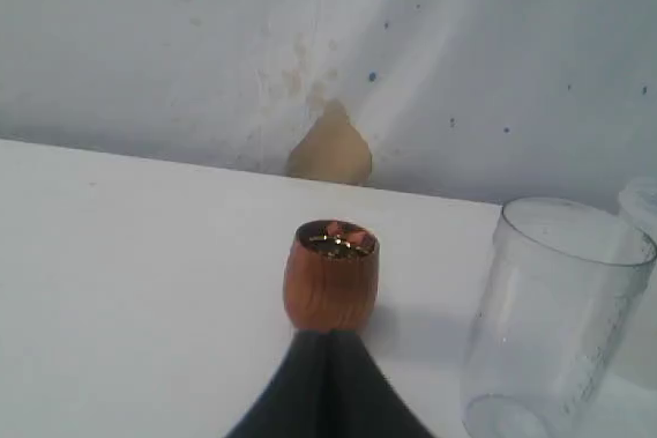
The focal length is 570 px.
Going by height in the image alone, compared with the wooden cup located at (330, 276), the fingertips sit lower.
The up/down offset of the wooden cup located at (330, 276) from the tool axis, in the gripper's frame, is 4.5 inches down.
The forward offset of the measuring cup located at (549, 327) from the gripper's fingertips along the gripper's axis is 6.5 inches.
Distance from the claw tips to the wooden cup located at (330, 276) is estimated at 11.3 inches.
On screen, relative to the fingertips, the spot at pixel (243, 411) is lower.
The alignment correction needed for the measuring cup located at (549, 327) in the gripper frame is 4.8 inches right and 3.7 inches down.
